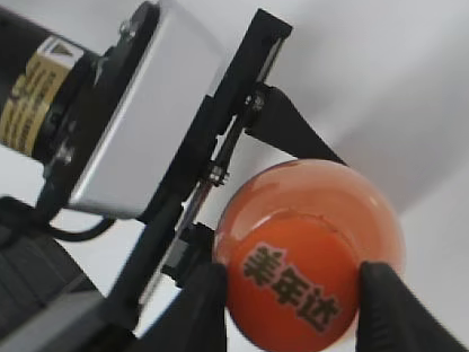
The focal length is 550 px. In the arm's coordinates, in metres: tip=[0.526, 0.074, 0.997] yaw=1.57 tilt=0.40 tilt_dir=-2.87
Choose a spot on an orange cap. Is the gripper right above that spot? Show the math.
Orange cap: pixel (292, 291)
Where the gripper would land: (294, 306)
Offset right in the picture ~ 0.000 m
Offset up in the picture ~ 0.006 m
Picture right, in the arm's axes = (cos(yaw), sin(yaw)) = (cos(1.57), sin(1.57)) = (0.001, 1.000)
Picture up, in the arm's axes = (-sin(yaw), cos(yaw)) = (-1.000, 0.001)
Move = offset right * picture right + offset up * picture up = 0.000 * (0.001, 1.000) + 0.006 * (-1.000, 0.001) = (-0.006, 0.000) m
Goal = tip + move = (0.526, 0.074) + (-0.006, 0.000) = (0.520, 0.074) m
Length of the move = sqrt((-0.006)**2 + 0.000**2) = 0.006 m
Lined up (within 0.02 m)? 0.006 < 0.02, so yes
